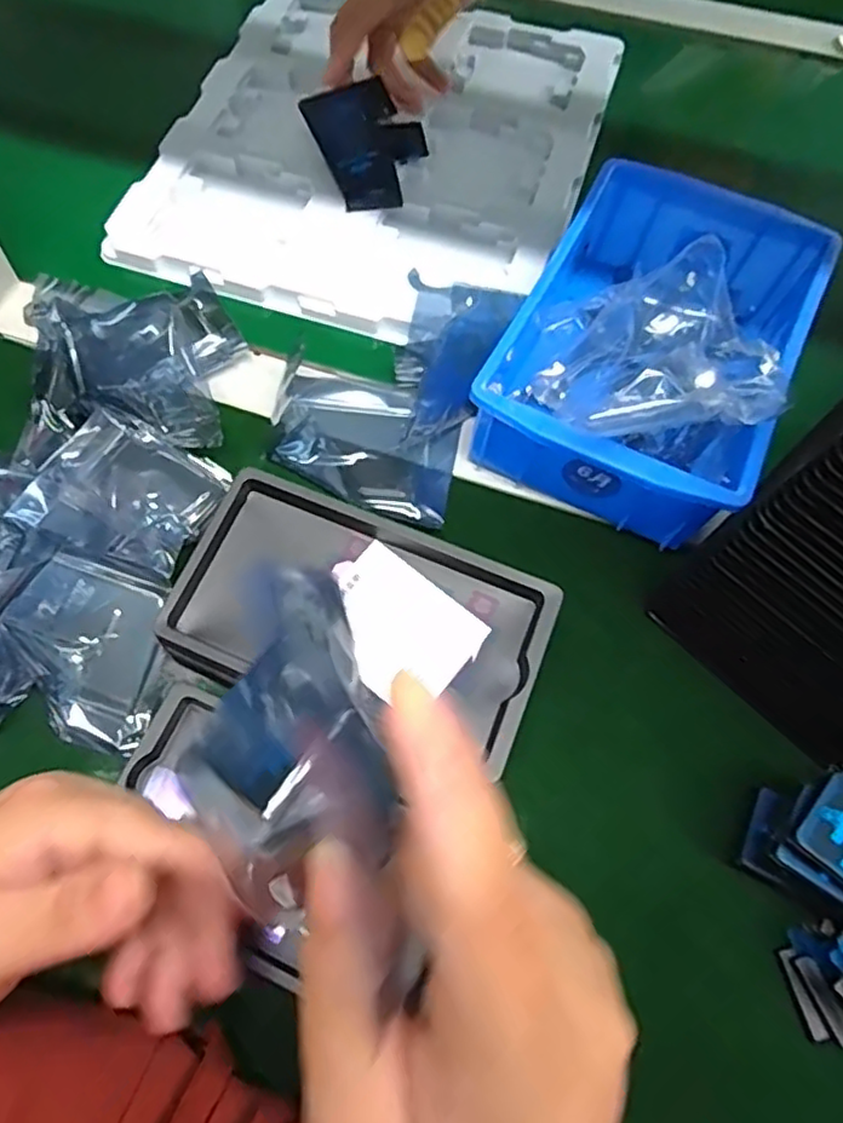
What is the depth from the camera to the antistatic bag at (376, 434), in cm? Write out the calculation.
Edge pixels: (272, 421), (453, 468)
Real size parallel to the image plane ≈ 10.5 cm
Size in the image = √((453 - 272)² + (468 - 421)²) = 187 px
Focal length ≈ 700 px
Depth = focal length · real size / size in the image = 700 · 10.5 / 187 = 39.3 cm
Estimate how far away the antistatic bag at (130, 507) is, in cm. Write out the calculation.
Edge pixels: (49, 456), (194, 540)
Real size parallel to the image plane ≈ 8.7 cm
Size in the image = √((194 - 49)² + (540 - 456)²) = 168 px
Depth = focal length · real size / size in the image = 700 · 8.7 / 168 = 36.2 cm
